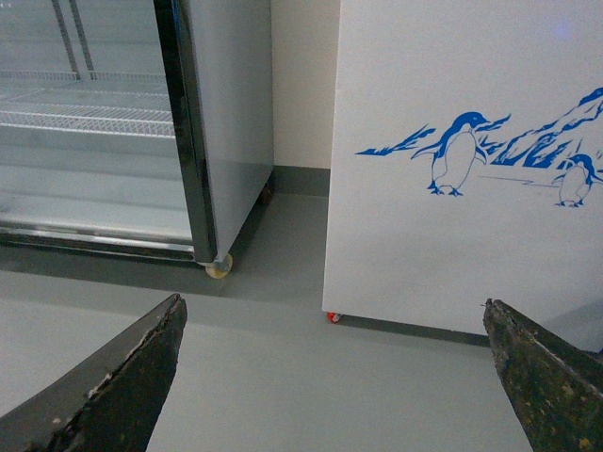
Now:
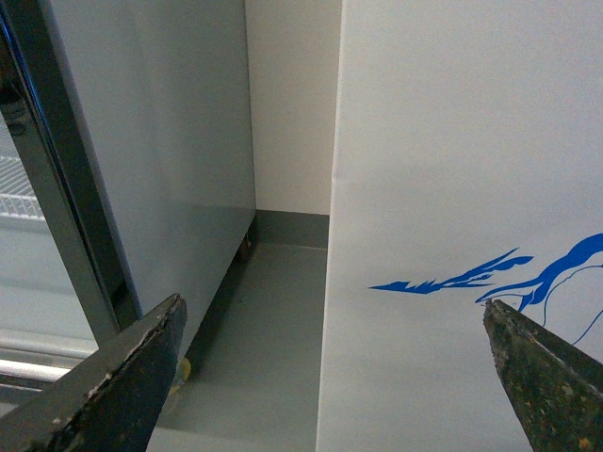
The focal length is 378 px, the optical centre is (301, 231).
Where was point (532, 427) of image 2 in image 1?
on the gripper
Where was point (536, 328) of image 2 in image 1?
on the gripper
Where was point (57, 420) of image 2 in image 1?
on the gripper
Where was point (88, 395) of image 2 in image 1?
on the gripper
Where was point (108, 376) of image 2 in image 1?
on the gripper
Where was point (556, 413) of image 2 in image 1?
on the gripper
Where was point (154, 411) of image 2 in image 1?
on the gripper
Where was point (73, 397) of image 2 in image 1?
on the gripper
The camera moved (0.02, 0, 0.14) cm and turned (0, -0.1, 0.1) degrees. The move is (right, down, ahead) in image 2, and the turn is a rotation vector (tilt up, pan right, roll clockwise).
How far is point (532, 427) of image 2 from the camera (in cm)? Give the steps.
Same point in image 1: it moves with the camera, so can't triangulate
Depth ≈ 8.2 cm
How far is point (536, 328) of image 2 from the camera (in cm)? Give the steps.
Same point in image 1: it moves with the camera, so can't triangulate
Depth ≈ 8.5 cm
